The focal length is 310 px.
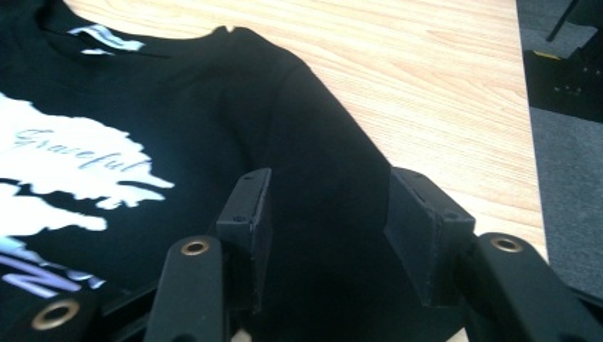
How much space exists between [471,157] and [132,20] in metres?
0.29

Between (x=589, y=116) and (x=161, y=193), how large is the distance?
146.3 cm

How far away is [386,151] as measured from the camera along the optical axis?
0.20 meters

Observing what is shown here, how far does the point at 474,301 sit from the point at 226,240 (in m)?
0.06

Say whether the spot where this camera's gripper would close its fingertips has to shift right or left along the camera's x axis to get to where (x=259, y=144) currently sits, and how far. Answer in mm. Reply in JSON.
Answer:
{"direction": "left", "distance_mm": 36}

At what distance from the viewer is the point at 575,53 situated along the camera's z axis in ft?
4.02

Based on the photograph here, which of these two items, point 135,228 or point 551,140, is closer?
point 135,228

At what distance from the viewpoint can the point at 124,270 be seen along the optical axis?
14.6 cm

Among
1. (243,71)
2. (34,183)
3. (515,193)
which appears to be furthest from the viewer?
(243,71)

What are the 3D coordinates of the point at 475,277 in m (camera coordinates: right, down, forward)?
(0.037, 0.023, 0.065)

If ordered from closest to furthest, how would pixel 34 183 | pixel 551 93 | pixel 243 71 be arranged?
pixel 34 183
pixel 243 71
pixel 551 93

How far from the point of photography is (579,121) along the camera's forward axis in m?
1.11

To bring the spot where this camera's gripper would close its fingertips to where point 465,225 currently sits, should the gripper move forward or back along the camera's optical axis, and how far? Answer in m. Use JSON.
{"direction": "back", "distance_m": 0.042}

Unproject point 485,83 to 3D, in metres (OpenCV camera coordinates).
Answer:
(0.146, -0.069, 0.244)

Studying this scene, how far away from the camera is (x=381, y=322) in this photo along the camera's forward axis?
0.14 m

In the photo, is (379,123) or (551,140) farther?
(551,140)

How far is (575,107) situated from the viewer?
1.12 m

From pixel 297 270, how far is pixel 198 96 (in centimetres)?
13.8

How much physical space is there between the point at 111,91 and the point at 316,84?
0.471ft

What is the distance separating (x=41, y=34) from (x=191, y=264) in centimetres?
27.6

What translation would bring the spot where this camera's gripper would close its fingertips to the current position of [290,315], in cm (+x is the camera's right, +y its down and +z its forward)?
(-1.4, 6.0, 3.0)

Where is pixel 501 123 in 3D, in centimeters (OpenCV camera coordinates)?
(14.5, -3.4, 22.2)

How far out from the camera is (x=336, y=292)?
0.15m

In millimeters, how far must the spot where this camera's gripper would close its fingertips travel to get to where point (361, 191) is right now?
78

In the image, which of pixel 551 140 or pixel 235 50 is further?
pixel 551 140

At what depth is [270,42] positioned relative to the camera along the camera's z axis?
0.847ft

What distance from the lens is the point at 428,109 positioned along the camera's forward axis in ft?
0.74
